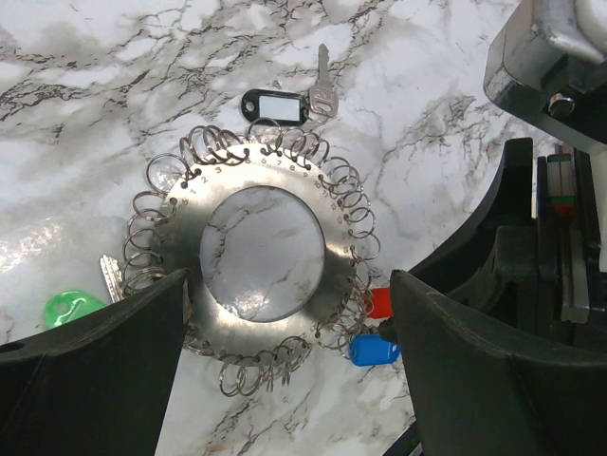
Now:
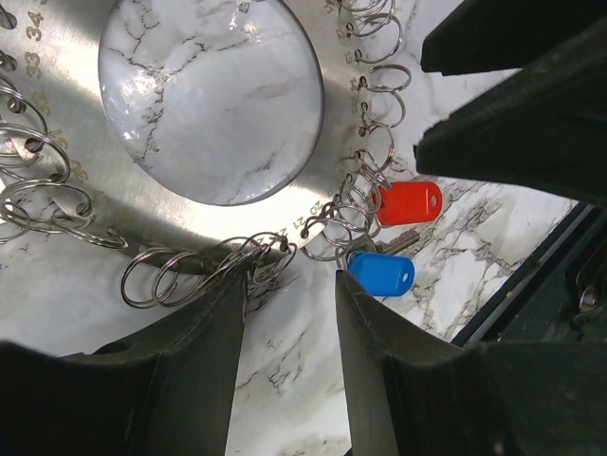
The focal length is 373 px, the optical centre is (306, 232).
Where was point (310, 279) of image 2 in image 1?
[314, 354]
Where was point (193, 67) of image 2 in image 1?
[242, 224]
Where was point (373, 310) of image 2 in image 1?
on the gripper
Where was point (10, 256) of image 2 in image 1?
hidden
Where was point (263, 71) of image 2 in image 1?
[282, 221]
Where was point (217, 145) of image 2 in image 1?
[254, 268]
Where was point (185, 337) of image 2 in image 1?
on the gripper
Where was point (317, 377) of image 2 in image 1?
[319, 428]
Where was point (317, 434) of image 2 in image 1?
out of view
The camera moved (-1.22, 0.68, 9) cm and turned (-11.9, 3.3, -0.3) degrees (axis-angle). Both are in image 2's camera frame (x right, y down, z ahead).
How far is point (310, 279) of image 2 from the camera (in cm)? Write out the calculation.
In image 1: (314, 354)
Lens distortion: small
Corrected for the turn = (314, 354) rotated by (11.9, -3.3, 0.3) degrees = (292, 273)
Parallax in x = 292 - 310 = -18 px
Pixels from centre = 292 - 306 = -14 px
Depth = (focal length × move right - pixels from centre × move ahead) / parallax = (373 × (-1.22) - (-14) × 9) / (-18) = (-455.06 - (-126)) / (-18) = -329.06 / (-18) = 18.3 cm
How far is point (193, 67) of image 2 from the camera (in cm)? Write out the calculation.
In image 1: (242, 224)
Lens distortion: small
Corrected for the turn = (242, 224) rotated by (11.9, -3.3, 0.3) degrees = (218, 144)
Parallax in y = 144 - 67 = 77 px
Pixels from centre = 144 - 232 = -88 px
Depth = (focal length × move down - pixels from centre × move ahead) / parallax = (373 × 0.68 - (-88) × 9) / 77 = (253.64 - (-792)) / 77 = 1045.64 / 77 = 13.6 cm
